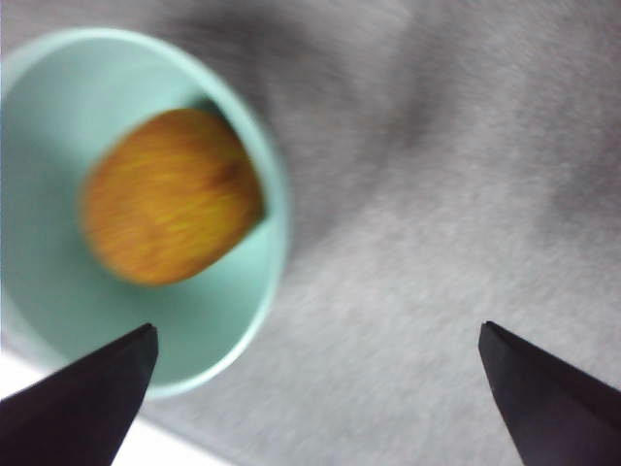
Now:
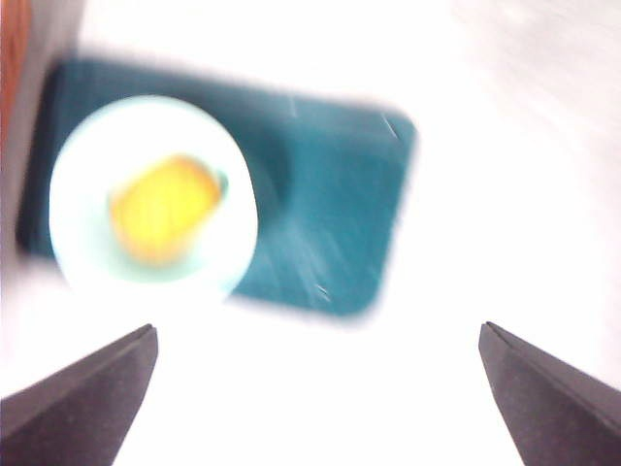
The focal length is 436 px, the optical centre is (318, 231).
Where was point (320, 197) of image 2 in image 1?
out of view
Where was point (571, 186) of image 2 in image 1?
out of view
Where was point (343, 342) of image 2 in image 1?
out of view
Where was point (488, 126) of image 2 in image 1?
out of view
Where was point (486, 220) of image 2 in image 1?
out of view
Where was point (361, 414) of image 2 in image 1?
out of view
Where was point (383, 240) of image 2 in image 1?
out of view
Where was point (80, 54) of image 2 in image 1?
out of view
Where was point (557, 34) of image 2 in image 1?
out of view
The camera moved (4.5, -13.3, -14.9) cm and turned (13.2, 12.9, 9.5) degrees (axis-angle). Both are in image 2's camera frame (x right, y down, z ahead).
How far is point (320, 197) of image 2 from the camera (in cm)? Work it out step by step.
In image 1: out of view, so can't triangulate
Estimated depth ≈ 31.3 cm
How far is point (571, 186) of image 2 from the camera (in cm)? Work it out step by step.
In image 1: out of view, so can't triangulate
Estimated depth ≈ 31.5 cm
